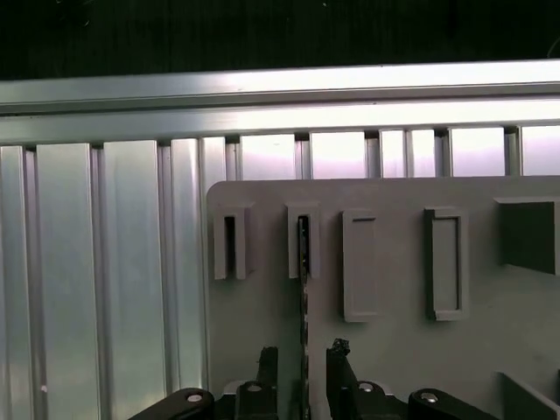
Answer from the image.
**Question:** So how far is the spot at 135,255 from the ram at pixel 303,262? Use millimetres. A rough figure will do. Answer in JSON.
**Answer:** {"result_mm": 99}

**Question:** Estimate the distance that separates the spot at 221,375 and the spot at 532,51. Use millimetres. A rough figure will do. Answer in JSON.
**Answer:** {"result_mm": 1231}

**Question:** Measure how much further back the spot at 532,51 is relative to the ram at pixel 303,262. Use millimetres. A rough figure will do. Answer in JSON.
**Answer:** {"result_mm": 815}

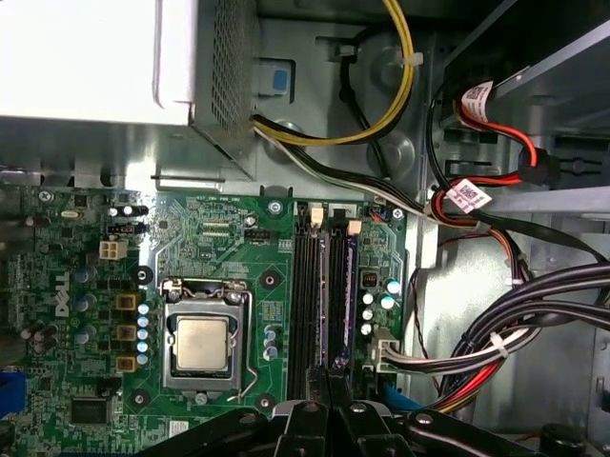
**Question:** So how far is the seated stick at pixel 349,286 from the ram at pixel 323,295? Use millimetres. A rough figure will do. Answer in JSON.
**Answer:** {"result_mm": 17}

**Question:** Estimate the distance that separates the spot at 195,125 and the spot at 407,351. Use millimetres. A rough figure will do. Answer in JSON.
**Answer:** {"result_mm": 206}

